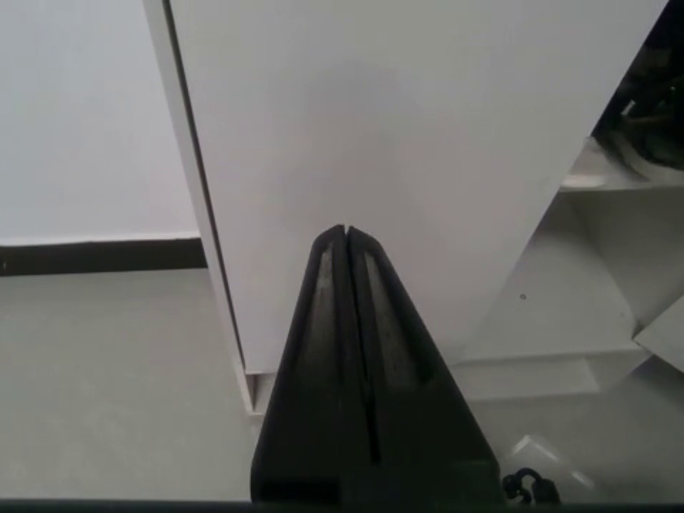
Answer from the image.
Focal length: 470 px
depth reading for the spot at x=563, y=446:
68.0 centimetres
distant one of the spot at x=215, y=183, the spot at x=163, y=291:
the spot at x=163, y=291
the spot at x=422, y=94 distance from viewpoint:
27.5 centimetres
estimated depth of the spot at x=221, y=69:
24.6 centimetres
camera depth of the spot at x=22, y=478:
56.3 centimetres
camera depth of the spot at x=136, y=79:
52.0 centimetres
